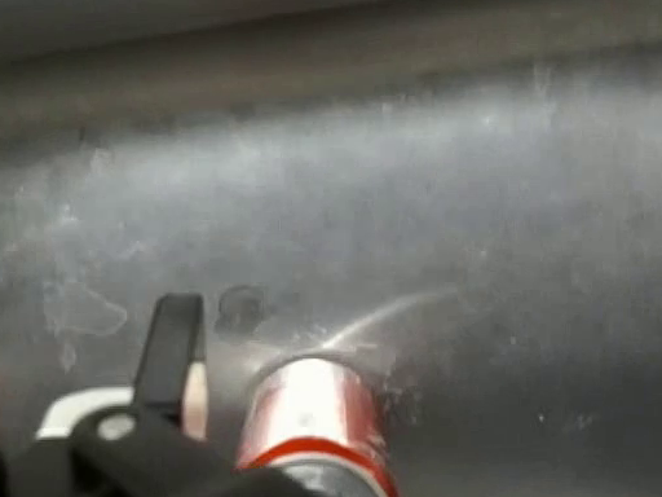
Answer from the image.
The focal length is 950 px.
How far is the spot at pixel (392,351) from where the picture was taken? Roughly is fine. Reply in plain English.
Roughly 38cm from the viewpoint.

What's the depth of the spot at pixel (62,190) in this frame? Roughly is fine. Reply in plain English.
37cm from the camera.

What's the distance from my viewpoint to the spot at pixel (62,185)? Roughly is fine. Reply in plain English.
I'd say 37cm.

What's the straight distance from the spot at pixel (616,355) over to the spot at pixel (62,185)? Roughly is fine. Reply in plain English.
Roughly 22cm.

